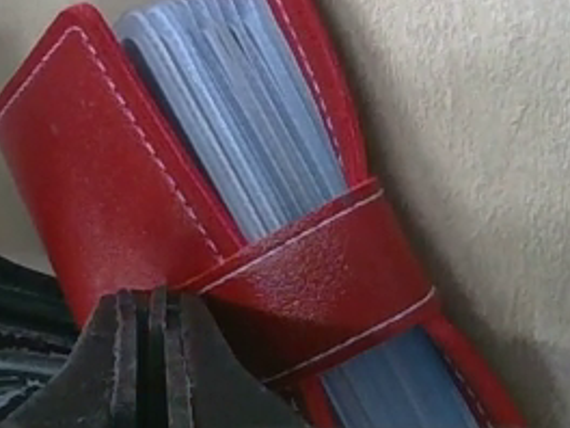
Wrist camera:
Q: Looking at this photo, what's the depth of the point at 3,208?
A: approximately 25.5 cm
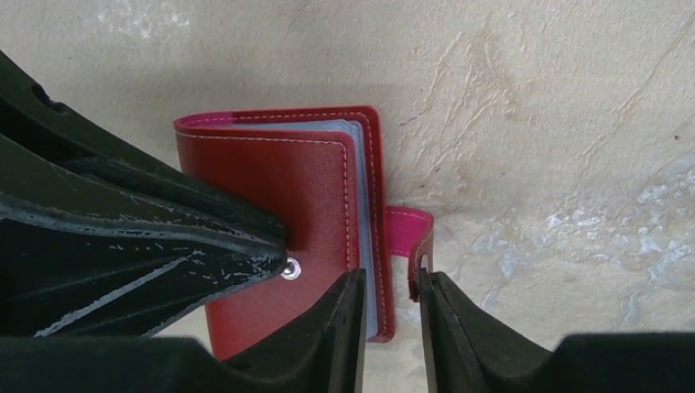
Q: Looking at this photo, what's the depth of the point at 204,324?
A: approximately 23.4 cm
